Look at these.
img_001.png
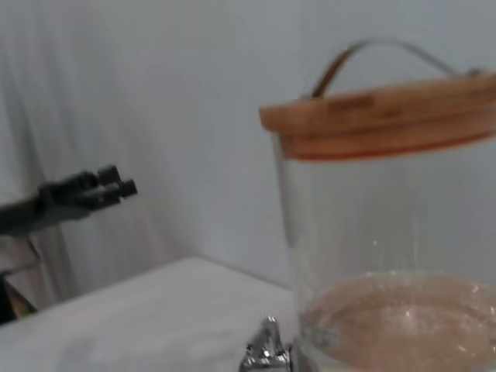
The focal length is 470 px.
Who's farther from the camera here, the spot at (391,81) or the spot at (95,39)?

The spot at (95,39)

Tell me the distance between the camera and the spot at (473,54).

Roughly 43.5cm

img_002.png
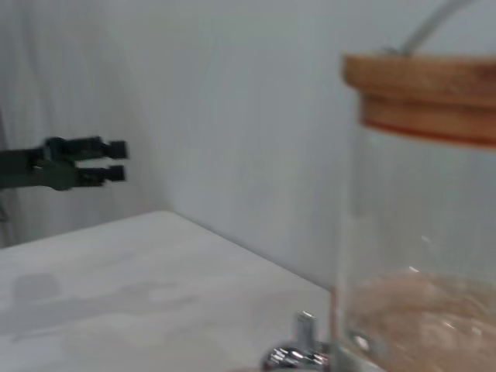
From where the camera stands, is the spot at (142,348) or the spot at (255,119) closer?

The spot at (142,348)

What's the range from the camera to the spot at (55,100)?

Roughly 123.5cm

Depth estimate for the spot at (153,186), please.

Roughly 95.3cm

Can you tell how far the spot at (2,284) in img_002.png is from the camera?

Roughly 64.8cm

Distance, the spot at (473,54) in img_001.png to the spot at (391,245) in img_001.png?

Roughly 22.7cm

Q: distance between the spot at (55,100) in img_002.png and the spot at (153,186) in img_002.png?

Roughly 47.8cm

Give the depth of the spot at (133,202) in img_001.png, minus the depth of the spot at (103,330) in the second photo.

61.1cm

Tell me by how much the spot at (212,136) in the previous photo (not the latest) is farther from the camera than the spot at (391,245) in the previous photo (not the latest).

Roughly 26.1cm

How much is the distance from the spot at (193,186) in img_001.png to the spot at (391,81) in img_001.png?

Roughly 49.5cm

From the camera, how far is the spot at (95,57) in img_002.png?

Roughly 101.5cm

